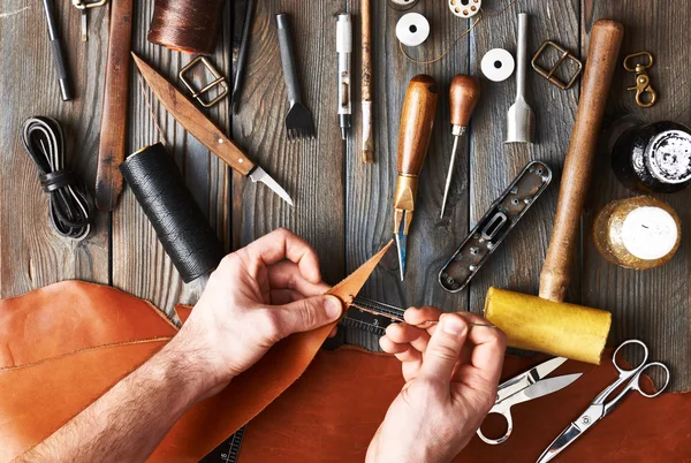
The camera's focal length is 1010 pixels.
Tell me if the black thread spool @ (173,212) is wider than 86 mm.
Nope.

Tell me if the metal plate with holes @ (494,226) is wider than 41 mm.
Nope.

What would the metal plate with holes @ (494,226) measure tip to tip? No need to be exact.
Approximately 129 mm.

